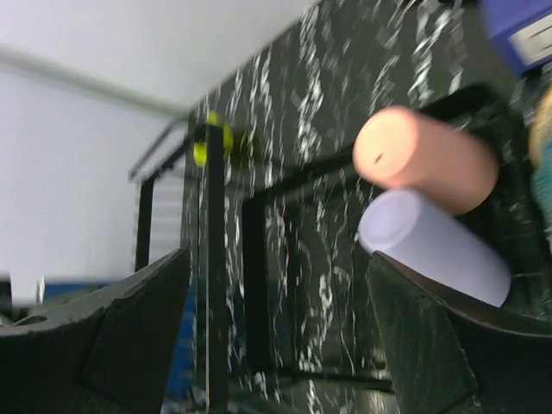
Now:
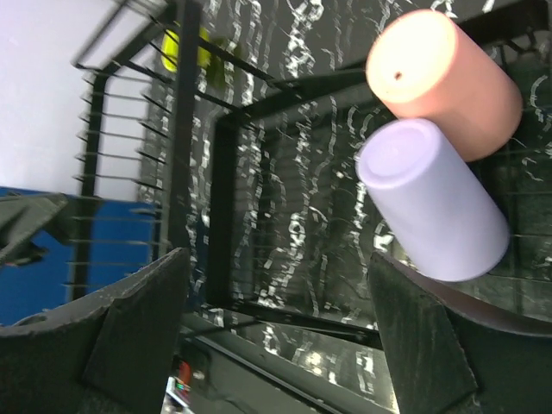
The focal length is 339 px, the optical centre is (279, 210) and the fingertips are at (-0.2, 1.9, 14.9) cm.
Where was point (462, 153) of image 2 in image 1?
[450, 209]
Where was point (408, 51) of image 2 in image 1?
[383, 139]
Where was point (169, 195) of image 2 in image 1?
[207, 270]
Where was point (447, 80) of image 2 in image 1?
[416, 157]
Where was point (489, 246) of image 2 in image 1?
[491, 287]
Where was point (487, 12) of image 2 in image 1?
[451, 94]
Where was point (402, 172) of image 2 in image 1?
[396, 232]
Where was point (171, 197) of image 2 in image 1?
[209, 272]
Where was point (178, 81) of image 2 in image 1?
[207, 178]
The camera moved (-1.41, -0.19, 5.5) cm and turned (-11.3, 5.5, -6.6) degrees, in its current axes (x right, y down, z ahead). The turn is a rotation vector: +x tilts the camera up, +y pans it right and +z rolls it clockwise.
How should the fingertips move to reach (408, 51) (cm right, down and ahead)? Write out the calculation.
Same point in image 1: (383, 139)
Lens distortion: small
Corrected for the turn = (383, 139) rotated by (11.3, -5.5, 6.6) degrees = (365, 80)
Shift in x = 365 - 408 = -43 px
Pixels from centre = 365 - 279 = 86 px
Depth = (focal length * move right - pixels from centre * move ahead) / shift = (339 * (-1.41) - 86 * 5.5) / (-43) = (-477.99 - 473) / (-43) = -950.99 / (-43) = 22.1 cm
Right of the camera ≈ 8.5 cm
Down from the camera ≈ -10.5 cm
Offset = (right, down, depth) - fingertips = (8.5, -10.5, 22.1) - (-0.2, 1.9, 14.9) = (8.7, -12.4, 7.2) cm
Between the fingers? no
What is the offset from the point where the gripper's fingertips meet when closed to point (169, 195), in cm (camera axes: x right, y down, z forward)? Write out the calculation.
Same point in image 1: (207, 270)
Lens distortion: small
Corrected for the turn = (207, 270) rotated by (11.3, -5.5, 6.6) degrees = (171, 193)
Shift in x = 171 - 169 = 2 px, too small to triangulate
Depth ≈ 23.6 cm
Right of the camera = (x - centre x) * depth / focal length = (169 - 279) * 23.6 / 339 = -7.7 cm
Down from the camera = (y - centre y) * depth / focal length = (195 - 210) * 23.6 / 339 = -1.0 cm
Offset = (right, down, depth) - fingertips = (-7.7, -1.0, 23.6) - (-0.2, 1.9, 14.9) = (-7.5, -2.9, 8.7) cm
Between the fingers? no
